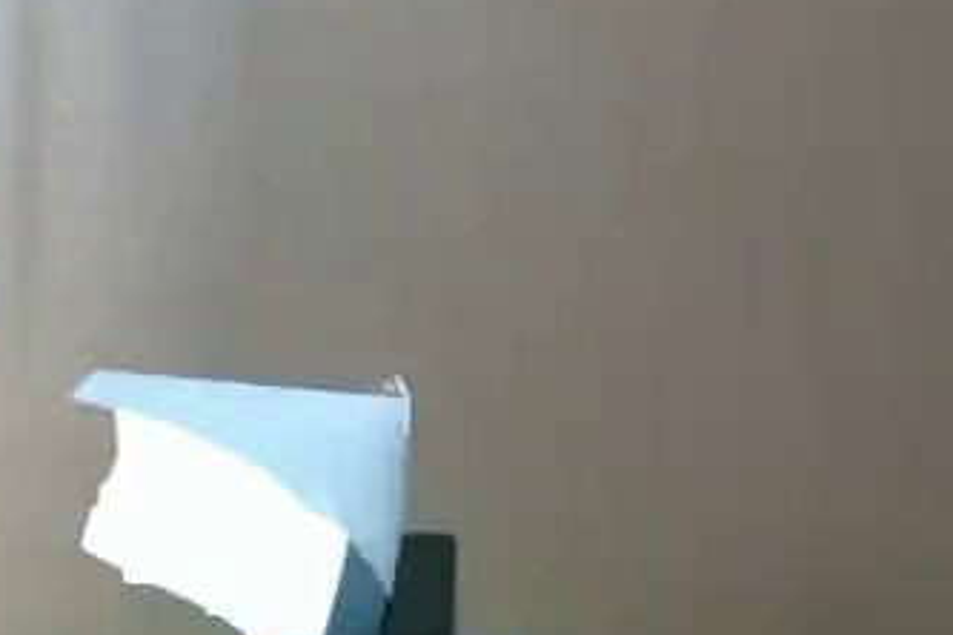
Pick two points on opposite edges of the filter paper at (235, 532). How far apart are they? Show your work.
Physical span ~ 3.6 cm
Edge pixels: (231, 623), (243, 383)
Span in the image = sqrt((243 - 231)**2 + (623 - 383)**2) = 240 px
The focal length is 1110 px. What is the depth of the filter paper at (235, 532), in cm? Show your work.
Depth = focal length * physical span / span in the image = 1110 * 3.6 / 240 = 16.6 cm
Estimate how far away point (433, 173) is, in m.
0.449
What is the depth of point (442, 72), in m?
0.430
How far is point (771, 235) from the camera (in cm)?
44.6
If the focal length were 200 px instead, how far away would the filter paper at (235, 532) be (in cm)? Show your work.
Depth = focal length * physical span / span in the image = 200 * 3.6 / 240 = 3.0 cm
